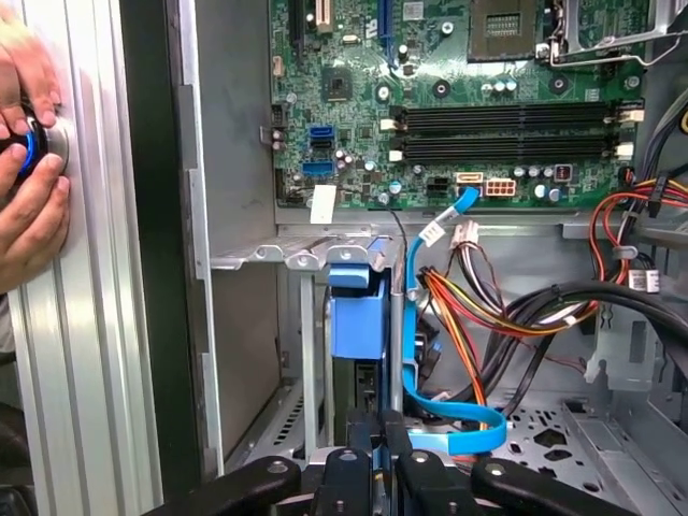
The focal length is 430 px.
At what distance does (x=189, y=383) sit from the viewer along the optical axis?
0.581 feet

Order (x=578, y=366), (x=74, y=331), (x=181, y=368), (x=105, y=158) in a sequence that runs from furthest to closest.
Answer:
(x=74, y=331) → (x=105, y=158) → (x=578, y=366) → (x=181, y=368)

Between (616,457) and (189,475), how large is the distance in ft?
0.824

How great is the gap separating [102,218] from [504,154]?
330 millimetres

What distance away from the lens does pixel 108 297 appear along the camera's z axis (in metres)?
0.379

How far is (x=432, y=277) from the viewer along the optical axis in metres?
0.276

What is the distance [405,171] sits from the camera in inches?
11.81

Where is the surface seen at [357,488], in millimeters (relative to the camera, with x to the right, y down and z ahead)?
(3, 51, 96)

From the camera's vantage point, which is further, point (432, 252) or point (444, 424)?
point (432, 252)

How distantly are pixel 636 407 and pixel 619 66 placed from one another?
21.9 centimetres

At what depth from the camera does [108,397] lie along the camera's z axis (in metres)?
0.396

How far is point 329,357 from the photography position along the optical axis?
18.7 cm

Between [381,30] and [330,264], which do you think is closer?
[330,264]

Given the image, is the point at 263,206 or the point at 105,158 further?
the point at 105,158

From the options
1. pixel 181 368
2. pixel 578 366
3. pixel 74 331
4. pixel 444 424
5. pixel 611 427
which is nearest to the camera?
pixel 181 368

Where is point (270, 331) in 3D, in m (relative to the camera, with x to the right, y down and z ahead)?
(-0.056, 0.051, 0.323)

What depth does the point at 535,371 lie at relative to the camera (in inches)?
12.70

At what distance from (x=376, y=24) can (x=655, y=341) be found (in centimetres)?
26.8

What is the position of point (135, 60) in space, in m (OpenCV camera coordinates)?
(-0.078, -0.076, 0.158)

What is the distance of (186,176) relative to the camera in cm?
16.8

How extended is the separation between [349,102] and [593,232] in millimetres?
186

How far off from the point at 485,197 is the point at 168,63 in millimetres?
215

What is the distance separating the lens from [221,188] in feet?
0.796
